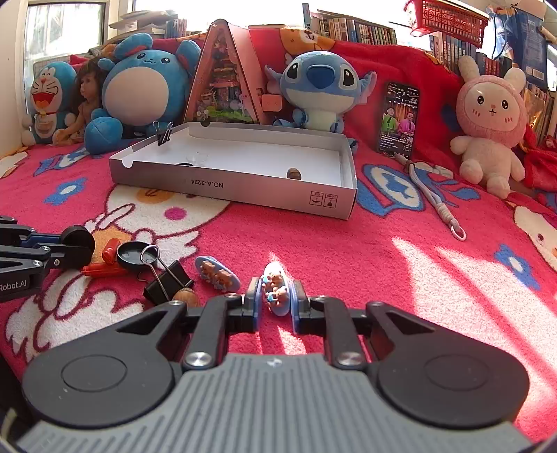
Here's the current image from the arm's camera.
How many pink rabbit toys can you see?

Just one

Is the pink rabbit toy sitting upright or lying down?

It is sitting upright.

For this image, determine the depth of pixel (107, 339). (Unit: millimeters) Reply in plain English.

56 millimeters or so.

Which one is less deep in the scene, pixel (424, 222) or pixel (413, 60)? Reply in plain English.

Pixel (424, 222) is in front.

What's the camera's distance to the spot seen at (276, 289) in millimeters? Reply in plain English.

Close to 142 millimeters.

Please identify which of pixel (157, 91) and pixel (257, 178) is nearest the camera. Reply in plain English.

Pixel (257, 178), I think.

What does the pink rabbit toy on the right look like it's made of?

It looks like it's made of soft, plush fabric.

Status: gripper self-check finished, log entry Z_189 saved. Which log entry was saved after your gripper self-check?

Z_189

